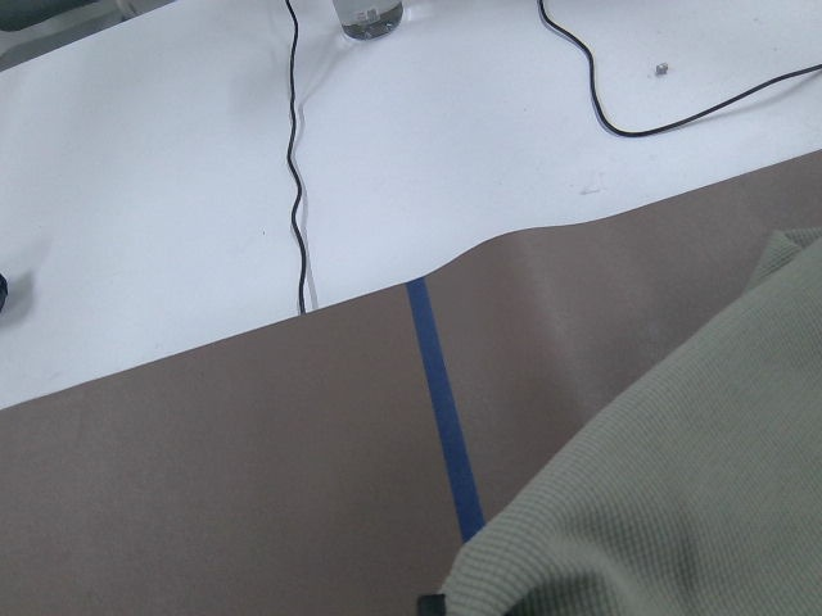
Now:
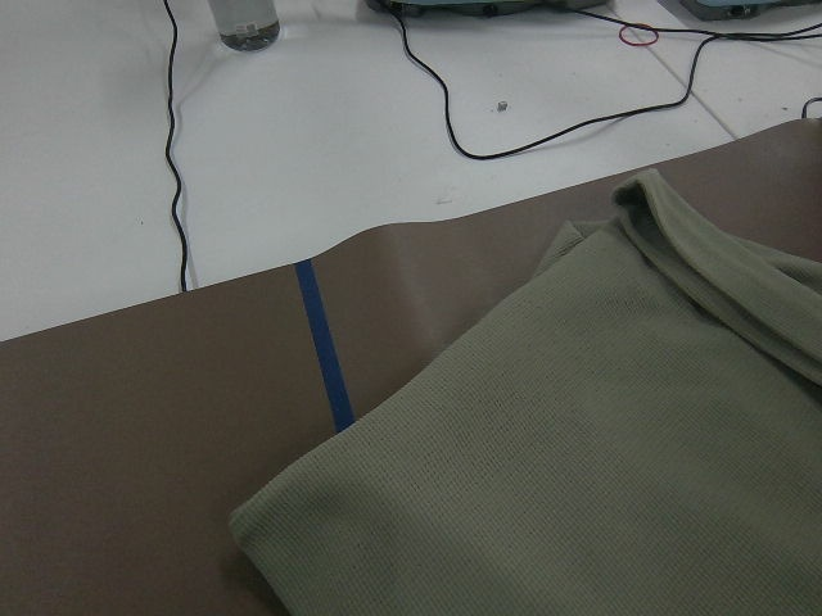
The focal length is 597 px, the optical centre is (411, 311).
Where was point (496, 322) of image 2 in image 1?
[662, 359]
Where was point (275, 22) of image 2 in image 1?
[397, 4]
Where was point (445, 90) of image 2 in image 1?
[589, 57]
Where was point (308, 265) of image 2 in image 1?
[422, 284]
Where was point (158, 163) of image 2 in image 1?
[280, 169]
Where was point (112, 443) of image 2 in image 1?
[205, 496]
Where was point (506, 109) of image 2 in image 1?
[667, 73]
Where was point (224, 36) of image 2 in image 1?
[346, 26]
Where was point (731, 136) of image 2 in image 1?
out of view
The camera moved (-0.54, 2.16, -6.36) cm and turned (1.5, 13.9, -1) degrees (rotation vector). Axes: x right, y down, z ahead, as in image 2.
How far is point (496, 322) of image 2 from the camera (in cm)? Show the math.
Match in image 1: (662, 359)
Lens distortion: small
With the camera's turn undone = (662, 359) rotated by (-1.5, -13.9, 1) degrees = (504, 374)
Shift in y = 374 - 322 = 52 px
Pixels from centre = 374 - 311 = 63 px
Depth = (focal length * move down - pixels from centre * move ahead) / shift = (597 * 2.16 - 63 * (-6.36)) / 52 = (1289.52 - (-400.68)) / 52 = 1690.2 / 52 = 32.5 cm
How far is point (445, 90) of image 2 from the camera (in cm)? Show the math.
Match in image 1: (589, 57)
Lens distortion: small
With the camera's turn undone = (589, 57) rotated by (-1.5, -13.9, 1) degrees = (442, 87)
Shift in x = 442 - 445 = -3 px, too small to triangulate
Estimated depth ≈ 61.9 cm
